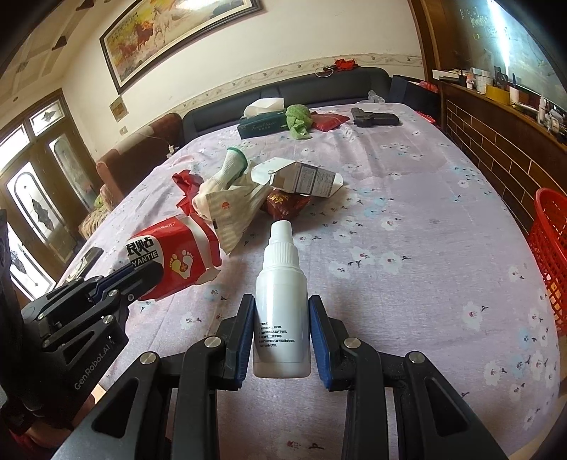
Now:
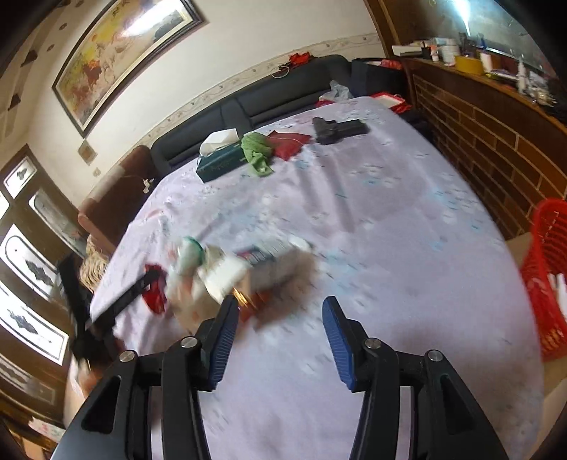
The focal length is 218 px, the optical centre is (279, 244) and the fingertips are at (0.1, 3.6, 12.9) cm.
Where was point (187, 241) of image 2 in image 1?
[233, 152]
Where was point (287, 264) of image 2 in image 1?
[324, 183]
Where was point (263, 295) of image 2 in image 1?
[298, 204]
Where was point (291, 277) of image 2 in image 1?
[325, 199]
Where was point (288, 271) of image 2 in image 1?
[323, 193]
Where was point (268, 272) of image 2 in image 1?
[309, 180]
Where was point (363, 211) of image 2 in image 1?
[392, 168]
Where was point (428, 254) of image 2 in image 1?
[446, 202]
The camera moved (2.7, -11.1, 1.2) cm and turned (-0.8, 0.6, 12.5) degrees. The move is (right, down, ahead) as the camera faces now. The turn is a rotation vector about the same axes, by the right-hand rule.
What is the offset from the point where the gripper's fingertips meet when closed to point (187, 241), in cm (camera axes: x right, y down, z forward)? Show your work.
In image 1: (233, 152)
Lens distortion: too large to triangulate
Estimated depth ≈ 25.6 cm
Right of the camera ≈ -11.5 cm
Down from the camera ≈ -0.4 cm
Offset = (right, down, depth) - fingertips = (-11.5, -0.4, 25.6) - (0.1, 3.6, 12.9) = (-11.6, -4.0, 12.7) cm
Would closing now pinch that exact spot? no
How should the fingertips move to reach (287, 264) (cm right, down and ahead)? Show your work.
In image 1: (324, 183)
Lens distortion: small
Corrected for the turn = (324, 183) rotated by (0.8, -0.6, -12.5) degrees = (307, 172)
Disparity in y = 172 - 264 = -92 px
Pixels from centre = 172 - 244 = -72 px
Depth = (focal length · move down - pixels from centre · move ahead) / disparity = (218 · (-11.1) - (-72) · 1.2) / (-92) = (-2419.8 - (-86.4)) / (-92) = -2333.4 / (-92) = 25.4 cm
Right of the camera = (x - centre x) · depth / focal length = (287 - 279) · 25.4 / 218 = 0.9 cm
Down from the camera = (y - centre y) · depth / focal length = (264 - 244) · 25.4 / 218 = 2.3 cm
Offset = (right, down, depth) - fingertips = (0.9, 2.3, 25.4) - (0.1, 3.6, 12.9) = (0.8, -1.3, 12.5) cm
Would closing now pinch that exact spot? no
